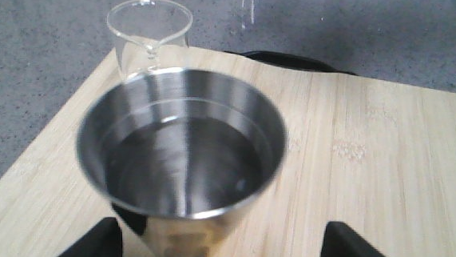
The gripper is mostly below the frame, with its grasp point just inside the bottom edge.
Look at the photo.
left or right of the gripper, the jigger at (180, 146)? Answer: The answer is left.
